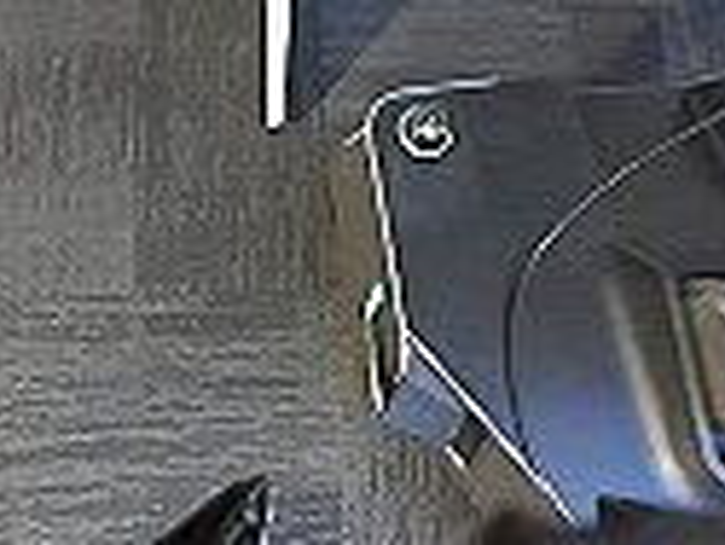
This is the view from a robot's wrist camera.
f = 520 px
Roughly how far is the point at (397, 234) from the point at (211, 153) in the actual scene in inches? 15.9 inches
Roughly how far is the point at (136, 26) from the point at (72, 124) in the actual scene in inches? 7.2 inches
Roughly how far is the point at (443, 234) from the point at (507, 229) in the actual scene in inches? 2.4 inches
